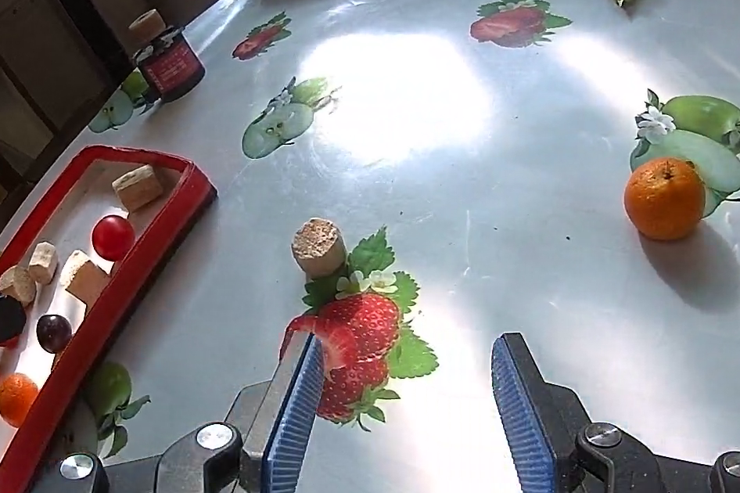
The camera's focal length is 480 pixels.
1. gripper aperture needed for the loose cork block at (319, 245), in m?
0.025 metres
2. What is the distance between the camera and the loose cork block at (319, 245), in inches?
8.9 inches
